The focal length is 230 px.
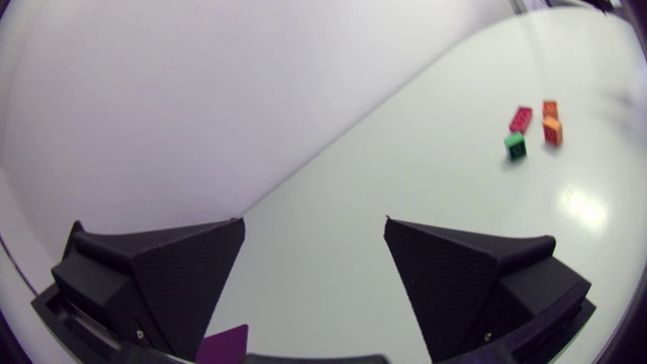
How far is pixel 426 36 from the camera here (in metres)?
0.729

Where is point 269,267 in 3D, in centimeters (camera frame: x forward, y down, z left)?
(46.8, 22.8, 9.6)

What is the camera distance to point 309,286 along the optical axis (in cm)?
34.7

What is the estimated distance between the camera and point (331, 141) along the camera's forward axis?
2.682 ft

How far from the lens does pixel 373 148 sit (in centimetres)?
58.4

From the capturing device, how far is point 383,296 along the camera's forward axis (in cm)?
24.8

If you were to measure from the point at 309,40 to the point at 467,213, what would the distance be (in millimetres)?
686

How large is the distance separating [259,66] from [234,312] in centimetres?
71.0

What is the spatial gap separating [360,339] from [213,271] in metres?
0.240

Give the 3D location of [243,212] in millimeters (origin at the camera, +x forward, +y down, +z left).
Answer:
(864, 190, 274)

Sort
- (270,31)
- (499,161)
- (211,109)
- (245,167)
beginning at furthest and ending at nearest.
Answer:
(245,167)
(211,109)
(270,31)
(499,161)

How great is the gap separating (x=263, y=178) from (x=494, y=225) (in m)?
0.742

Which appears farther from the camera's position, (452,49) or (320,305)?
(452,49)

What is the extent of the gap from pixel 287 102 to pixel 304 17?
306 mm

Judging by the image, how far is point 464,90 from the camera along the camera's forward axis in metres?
0.468

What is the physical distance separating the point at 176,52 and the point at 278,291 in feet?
2.592

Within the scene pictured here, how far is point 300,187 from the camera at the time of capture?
2.307ft

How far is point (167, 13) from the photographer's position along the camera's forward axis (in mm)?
566

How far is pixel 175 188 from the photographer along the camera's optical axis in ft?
2.593

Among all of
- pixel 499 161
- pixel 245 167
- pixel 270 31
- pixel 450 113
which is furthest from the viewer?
pixel 245 167

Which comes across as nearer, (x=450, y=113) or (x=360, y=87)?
(x=450, y=113)

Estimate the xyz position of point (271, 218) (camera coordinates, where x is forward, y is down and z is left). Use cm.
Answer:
(66.2, 16.1, 12.2)
